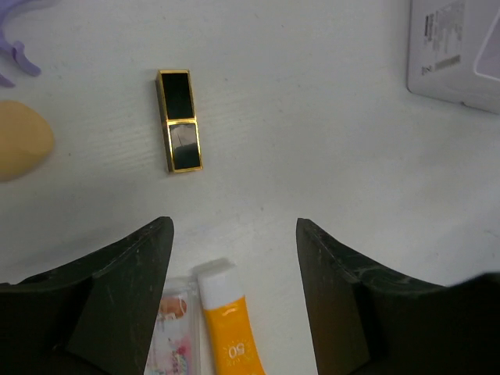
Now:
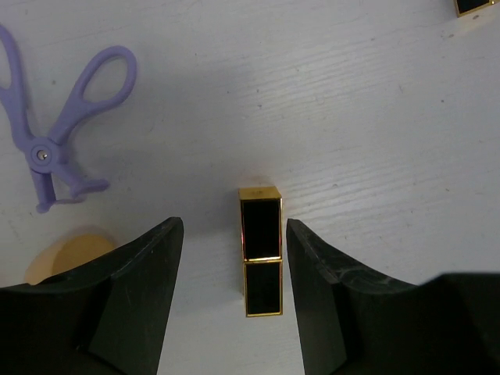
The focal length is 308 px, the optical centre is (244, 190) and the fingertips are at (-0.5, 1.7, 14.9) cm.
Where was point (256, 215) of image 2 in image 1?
[173, 83]
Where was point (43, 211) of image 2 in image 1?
out of view
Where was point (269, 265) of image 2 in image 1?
[186, 125]
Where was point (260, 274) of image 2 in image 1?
[180, 133]
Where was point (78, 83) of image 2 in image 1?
out of view
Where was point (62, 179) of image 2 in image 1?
out of view
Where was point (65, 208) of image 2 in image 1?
out of view
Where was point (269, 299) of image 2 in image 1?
[190, 155]
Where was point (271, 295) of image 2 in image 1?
[192, 151]
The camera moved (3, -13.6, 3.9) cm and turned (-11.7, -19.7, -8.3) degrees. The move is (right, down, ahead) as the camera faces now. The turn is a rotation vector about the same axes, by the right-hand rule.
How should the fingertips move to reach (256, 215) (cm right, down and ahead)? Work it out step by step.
Same point in image 1: (173, 83)
Lens distortion: small
Corrected for the turn = (173, 83) rotated by (11.7, 19.7, 8.3) degrees = (301, 5)
Shift in y = 5 - 215 = -210 px
Pixels from centre = 5 - 190 = -185 px
Depth = (focal length × move down - pixels from centre × move ahead) / shift = (308 × (-13.6) - (-185) × 3.9) / (-210) = (-4188.8 - (-721.5)) / (-210) = -3467.3 / (-210) = 16.5 cm
Right of the camera = (x - centre x) × depth / focal length = (256 - 244) × 16.5 / 308 = 0.6 cm
Down from the camera = (y - centre y) × depth / focal length = (215 - 190) × 16.5 / 308 = 1.3 cm
From the fingertips = (right, down, depth) - fingertips = (0.6, 1.3, 16.5) - (-0.5, 1.7, 14.9) = (1.1, -0.4, 1.6) cm
Would the fingertips close on that exact spot? maybe
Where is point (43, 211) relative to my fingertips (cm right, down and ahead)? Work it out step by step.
Same point in image 1: out of view, so can't triangulate
Estimated depth ≈ 16.6 cm
Right of the camera ≈ -11.0 cm
Down from the camera ≈ 1.1 cm
From the fingertips = (right, down, depth) - fingertips = (-11.0, 1.1, 16.6) - (-0.5, 1.7, 14.9) = (-10.5, -0.6, 1.7) cm
Would the fingertips close on that exact spot? no
